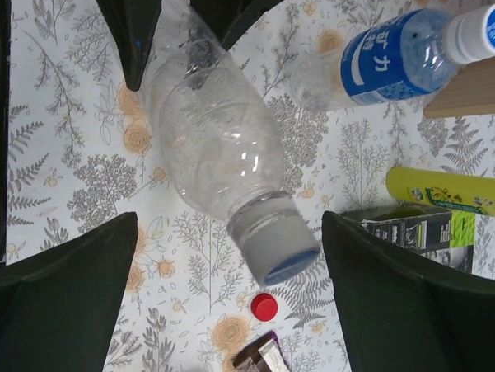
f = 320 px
how far forward along the gripper's axis is the red cap relative to the finger tips
A rough figure will do.
0.05 metres.
how far is the red cap off the gripper centerline, left or right?
A: 0.04 metres to the left
B: 0.04 metres to the right
B
